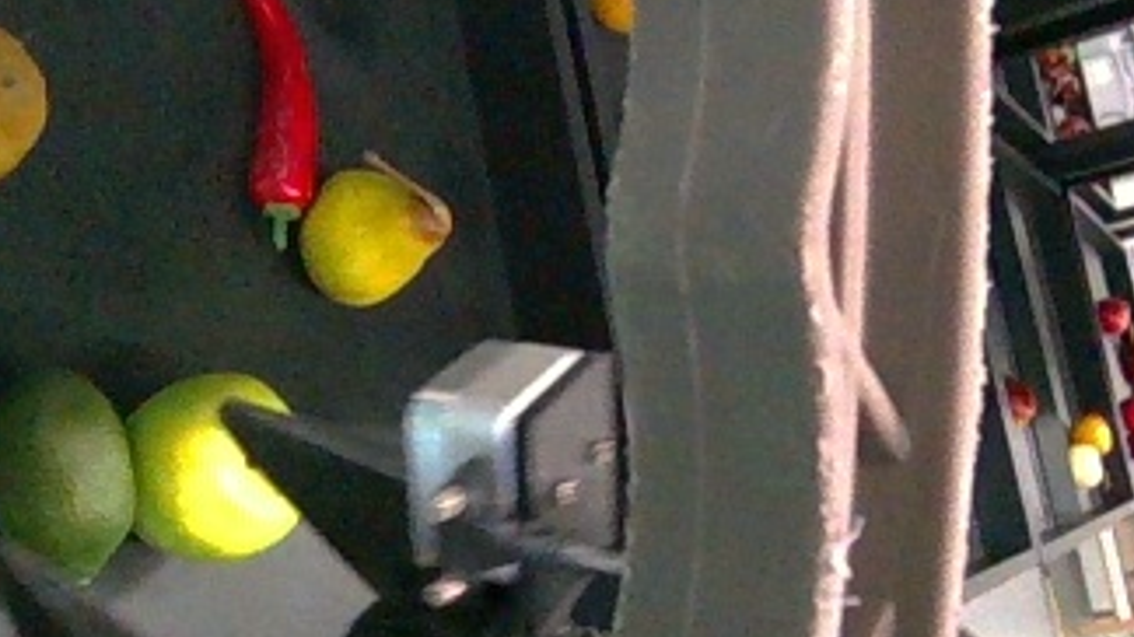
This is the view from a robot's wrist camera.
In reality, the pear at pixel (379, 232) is 7.6 centimetres wide.
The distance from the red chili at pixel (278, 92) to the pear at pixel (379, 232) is 9.1 centimetres.
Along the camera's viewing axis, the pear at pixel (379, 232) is 72.1 centimetres out.
